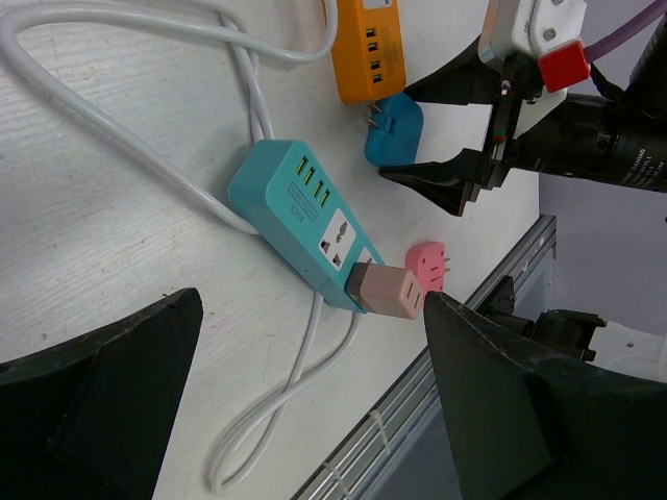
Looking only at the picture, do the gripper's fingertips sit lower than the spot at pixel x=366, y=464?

Nope.

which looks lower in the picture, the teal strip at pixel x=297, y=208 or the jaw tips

The jaw tips.

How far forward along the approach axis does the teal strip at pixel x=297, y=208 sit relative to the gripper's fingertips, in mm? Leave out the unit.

98

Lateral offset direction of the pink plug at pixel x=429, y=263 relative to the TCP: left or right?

right

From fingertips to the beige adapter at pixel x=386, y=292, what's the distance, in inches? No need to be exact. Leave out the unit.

6

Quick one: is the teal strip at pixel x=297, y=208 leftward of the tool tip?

Yep.

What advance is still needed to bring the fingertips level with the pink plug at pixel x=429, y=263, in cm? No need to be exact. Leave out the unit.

18

